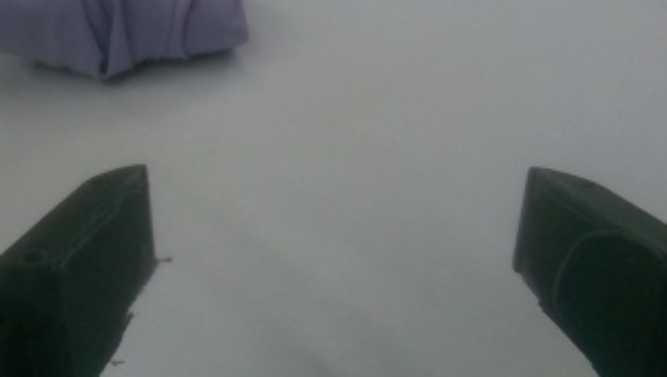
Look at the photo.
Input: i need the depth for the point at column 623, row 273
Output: The point at column 623, row 273 is at a depth of 7.7 cm.
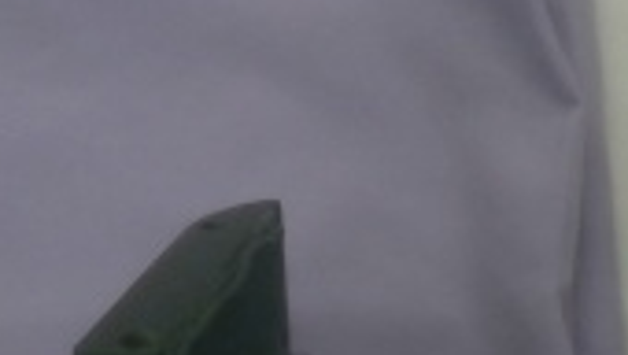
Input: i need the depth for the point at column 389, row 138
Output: The point at column 389, row 138 is at a depth of 14.9 cm.
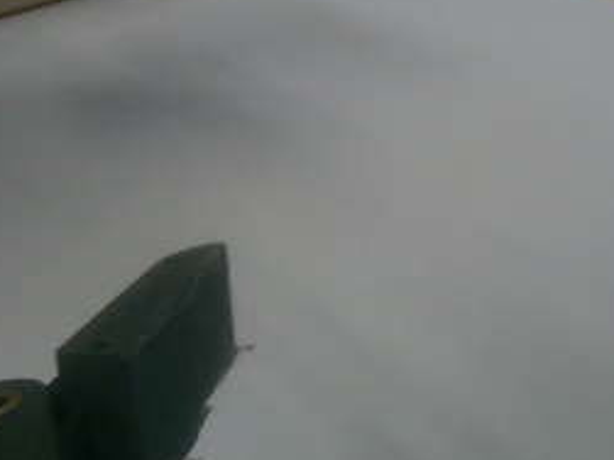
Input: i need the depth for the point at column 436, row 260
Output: The point at column 436, row 260 is at a depth of 20.9 cm.
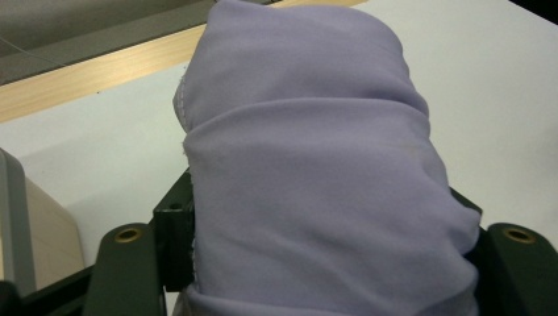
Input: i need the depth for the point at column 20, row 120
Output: The point at column 20, row 120 is at a depth of 30.1 cm.
